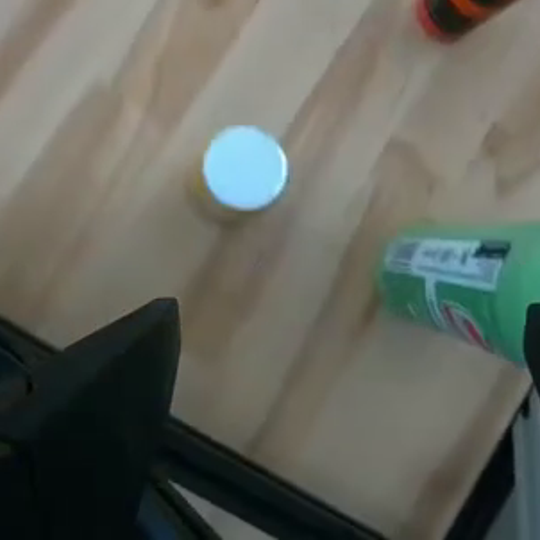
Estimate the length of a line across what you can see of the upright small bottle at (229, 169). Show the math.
True span: about 2.7 cm
Endpoints: (202, 155), (277, 196)
Span in the image = sqrt((277 - 202)^2 + (196 - 155)^2) = 85 px
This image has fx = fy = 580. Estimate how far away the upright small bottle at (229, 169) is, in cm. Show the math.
Distance from the camera = focal length * true span / span in the image = 580 * 2.7 / 85 = 18.4 cm
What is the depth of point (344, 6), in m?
0.291
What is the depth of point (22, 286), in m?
0.261
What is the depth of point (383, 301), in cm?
29.5
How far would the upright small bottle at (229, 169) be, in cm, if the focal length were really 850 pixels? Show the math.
Distance from the camera = focal length * true span / span in the image = 850 * 2.7 / 85 = 27.0 cm
